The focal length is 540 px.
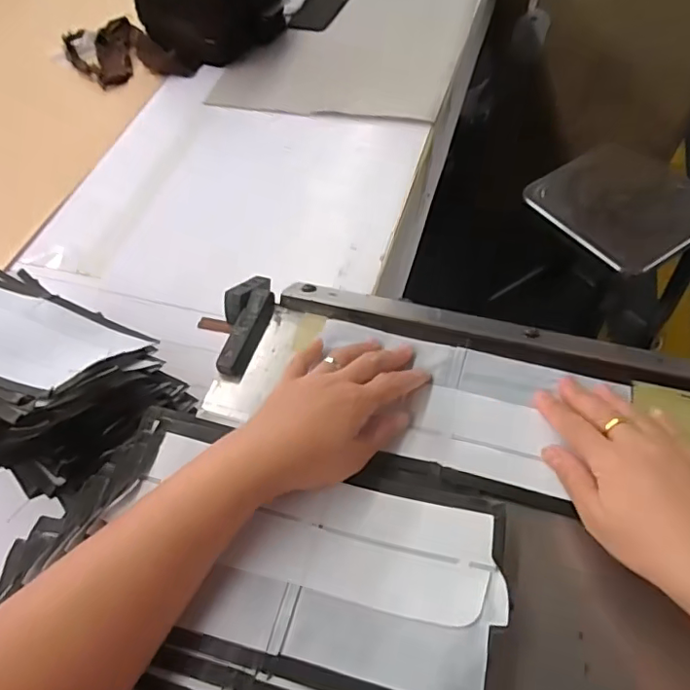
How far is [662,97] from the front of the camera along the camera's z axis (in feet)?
4.158

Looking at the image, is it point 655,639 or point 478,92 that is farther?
point 478,92

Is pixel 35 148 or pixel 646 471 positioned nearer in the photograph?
pixel 646 471

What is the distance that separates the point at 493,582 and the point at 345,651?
8.9cm

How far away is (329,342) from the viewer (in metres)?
0.419

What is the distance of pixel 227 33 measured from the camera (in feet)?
2.744

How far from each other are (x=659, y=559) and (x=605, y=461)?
61 millimetres

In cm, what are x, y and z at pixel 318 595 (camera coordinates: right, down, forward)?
(-1.5, 14.1, 30.2)

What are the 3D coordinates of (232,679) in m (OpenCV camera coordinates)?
(-0.059, 0.176, 0.279)

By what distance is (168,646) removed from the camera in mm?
290

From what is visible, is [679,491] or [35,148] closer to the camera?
[679,491]

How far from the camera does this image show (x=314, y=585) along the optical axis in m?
0.307

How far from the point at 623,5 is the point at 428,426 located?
1229 mm

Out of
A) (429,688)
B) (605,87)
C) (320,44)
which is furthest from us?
(605,87)

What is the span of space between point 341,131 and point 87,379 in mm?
576

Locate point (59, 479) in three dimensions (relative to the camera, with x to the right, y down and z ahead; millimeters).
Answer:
(-220, 104, 409)

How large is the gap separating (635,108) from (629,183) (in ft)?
1.245

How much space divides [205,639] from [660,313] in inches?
55.51

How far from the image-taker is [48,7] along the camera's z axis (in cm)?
177.3

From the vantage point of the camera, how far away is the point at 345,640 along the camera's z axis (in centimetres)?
28.8

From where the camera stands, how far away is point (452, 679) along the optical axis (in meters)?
0.273

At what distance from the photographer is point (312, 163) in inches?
31.05

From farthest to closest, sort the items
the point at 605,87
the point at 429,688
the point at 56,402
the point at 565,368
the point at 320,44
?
1. the point at 605,87
2. the point at 320,44
3. the point at 565,368
4. the point at 56,402
5. the point at 429,688
